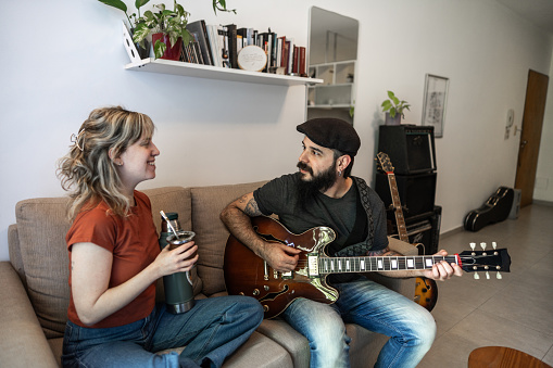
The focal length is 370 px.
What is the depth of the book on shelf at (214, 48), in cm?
186.4
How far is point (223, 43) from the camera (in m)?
1.916
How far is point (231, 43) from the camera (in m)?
1.938
